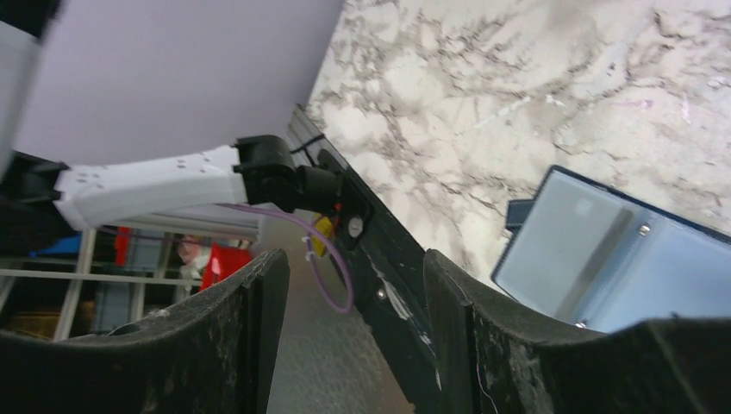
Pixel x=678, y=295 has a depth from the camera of 0.197 metres.
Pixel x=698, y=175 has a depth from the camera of 0.207 metres.
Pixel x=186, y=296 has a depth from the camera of 2.553 metres.
